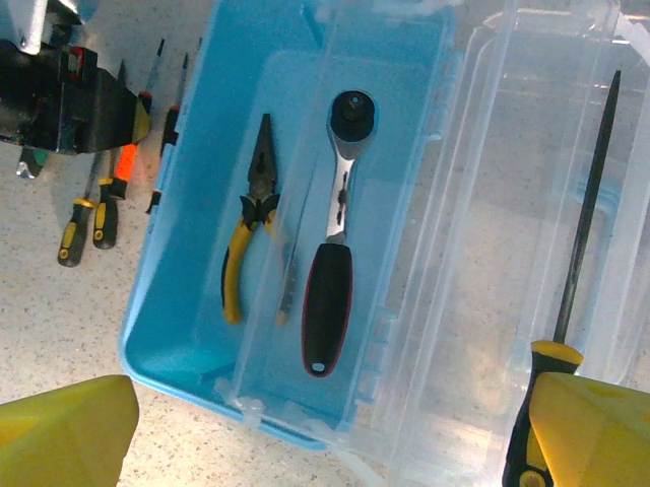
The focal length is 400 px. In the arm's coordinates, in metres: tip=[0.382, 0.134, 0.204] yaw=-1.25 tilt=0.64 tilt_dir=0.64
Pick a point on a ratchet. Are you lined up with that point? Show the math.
Ratchet: pixel (330, 275)
Where the gripper would land if lowered straight down: (385, 344)
Offset right in the image ≈ -0.024 m
Offset up in the image ≈ 0.036 m
Image right, in the arm's axes = (cos(yaw), sin(yaw)) = (cos(-1.25), sin(-1.25)) = (0.315, -0.949)
Image up, in the arm's axes = (-sin(yaw), cos(yaw)) = (0.949, 0.315)
Move = offset right × image right + offset up × image up = -0.024 × (0.315, -0.949) + 0.036 × (0.949, 0.315) = (0.027, 0.034) m
New position = tip + move = (0.382, 0.134) + (0.027, 0.034) = (0.409, 0.168) m
Distance to move = √(0.027² + 0.034²) = 0.043 m
Lined up (within 0.02 m)? 0.043 ≥ 0.02, so no
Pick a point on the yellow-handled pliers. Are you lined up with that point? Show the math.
Yellow-handled pliers: pixel (249, 233)
Where the gripper would land if lowered straight down: (385, 344)
Offset right in the image ≈ -0.104 m
Offset up in the image ≈ 0.076 m
Image right, in the arm's axes = (cos(yaw), sin(yaw)) = (cos(-1.25), sin(-1.25)) = (0.315, -0.949)
Image up, in the arm's axes = (-sin(yaw), cos(yaw)) = (0.949, 0.315)
Move = offset right × image right + offset up × image up = -0.104 × (0.315, -0.949) + 0.076 × (0.949, 0.315) = (0.039, 0.123) m
New position = tip + move = (0.382, 0.134) + (0.039, 0.123) = (0.421, 0.257) m
Distance to move = √(0.039² + 0.123²) = 0.129 m
Lined up (within 0.02 m)? 0.129 ≥ 0.02, so no
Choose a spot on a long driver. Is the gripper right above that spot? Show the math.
Long driver: pixel (588, 194)
Where the gripper would land if lowered straight down: (385, 344)
Offset right in the image ≈ 0.088 m
Offset up in the image ≈ 0.064 m
Image right, in the arm's axes = (cos(yaw), sin(yaw)) = (cos(-1.25), sin(-1.25)) = (0.315, -0.949)
Image up, in the arm's axes = (-sin(yaw), cos(yaw)) = (0.949, 0.315)
Move = offset right × image right + offset up × image up = 0.088 × (0.315, -0.949) + 0.064 × (0.949, 0.315) = (0.088, -0.063) m
New position = tip + move = (0.382, 0.134) + (0.088, -0.063) = (0.470, 0.071) m
Distance to move = √(0.088² + (-0.063)²) = 0.108 m
Lined up (within 0.02 m)? 0.108 ≥ 0.02, so no
